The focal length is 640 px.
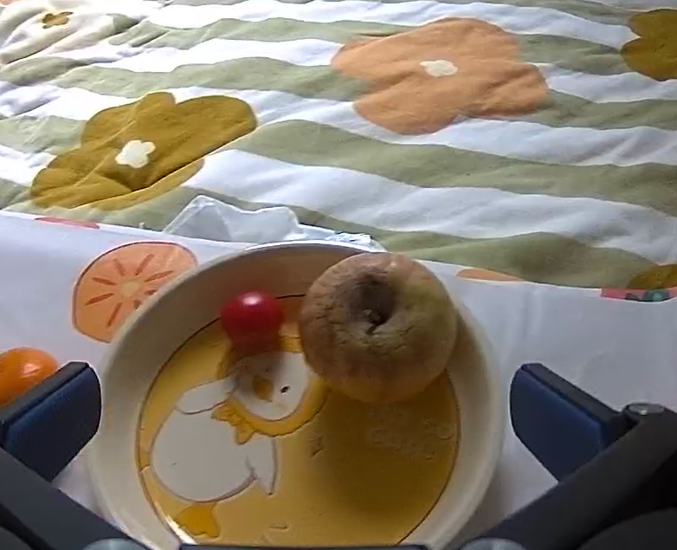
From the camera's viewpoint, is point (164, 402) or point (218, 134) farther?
point (218, 134)

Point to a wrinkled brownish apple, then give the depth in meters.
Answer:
[378, 327], 0.285 meters

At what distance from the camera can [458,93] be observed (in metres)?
0.790

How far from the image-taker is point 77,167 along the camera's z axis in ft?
2.611

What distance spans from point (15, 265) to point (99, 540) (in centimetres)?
40.8

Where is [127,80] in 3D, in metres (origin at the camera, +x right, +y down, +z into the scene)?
(-0.320, -0.294, 0.914)

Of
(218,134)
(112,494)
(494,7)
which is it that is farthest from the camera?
(494,7)

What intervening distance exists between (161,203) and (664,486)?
2.177 feet

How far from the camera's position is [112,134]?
82.0 centimetres

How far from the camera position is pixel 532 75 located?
0.808 m

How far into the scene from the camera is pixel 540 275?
23.34 inches

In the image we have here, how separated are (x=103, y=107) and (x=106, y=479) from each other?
71.9 centimetres

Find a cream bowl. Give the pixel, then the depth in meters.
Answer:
(476, 421), 0.293 meters

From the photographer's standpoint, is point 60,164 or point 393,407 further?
point 60,164

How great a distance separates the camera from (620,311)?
0.348 metres

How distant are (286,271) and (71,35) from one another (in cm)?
88.1

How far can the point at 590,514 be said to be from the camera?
0.069 metres

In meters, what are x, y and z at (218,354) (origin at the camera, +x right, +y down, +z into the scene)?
(-0.065, 0.044, 0.349)

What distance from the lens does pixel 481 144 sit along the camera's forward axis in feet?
2.397
